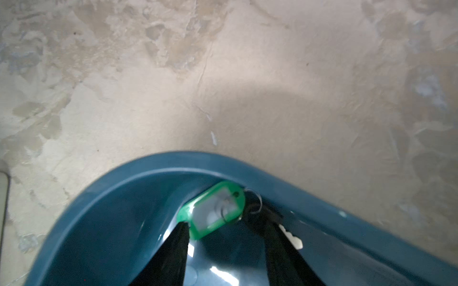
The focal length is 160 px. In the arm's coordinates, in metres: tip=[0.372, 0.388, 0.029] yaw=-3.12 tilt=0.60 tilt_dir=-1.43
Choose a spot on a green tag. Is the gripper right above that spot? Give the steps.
Green tag: pixel (218, 206)
Spot straight below the gripper: (228, 227)
Error right in the image ≈ -0.006 m
Error up in the image ≈ 0.013 m
Image right, in the arm's axes = (cos(yaw), sin(yaw)) = (cos(-3.12), sin(-3.12)) = (-1.000, -0.022)
Image up, in the arm's axes = (-sin(yaw), cos(yaw)) = (0.022, -1.000)
Move = error right * image right + error up * image up = -0.006 * (-1.000, -0.022) + 0.013 * (0.022, -1.000) = (0.006, -0.013) m
Target = tip + move = (0.372, 0.388) + (0.006, -0.013) = (0.378, 0.375) m
Length of the move = sqrt(0.006^2 + (-0.013)^2) = 0.014 m
Lined up (within 0.02 m)? 0.014 < 0.02, so yes
